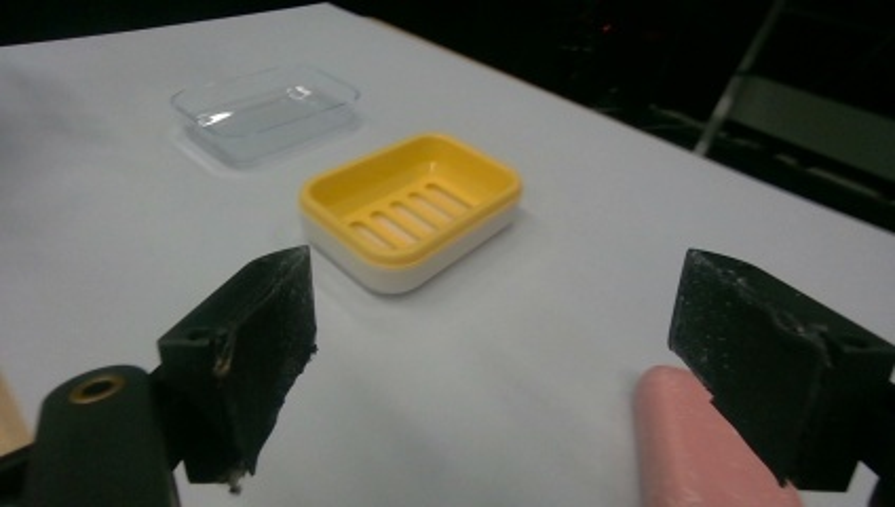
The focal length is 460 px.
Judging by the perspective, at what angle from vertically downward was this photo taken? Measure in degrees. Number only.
48
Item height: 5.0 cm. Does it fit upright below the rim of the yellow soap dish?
no
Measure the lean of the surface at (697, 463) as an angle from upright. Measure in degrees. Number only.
82
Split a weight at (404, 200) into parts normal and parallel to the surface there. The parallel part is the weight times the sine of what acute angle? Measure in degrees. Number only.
7
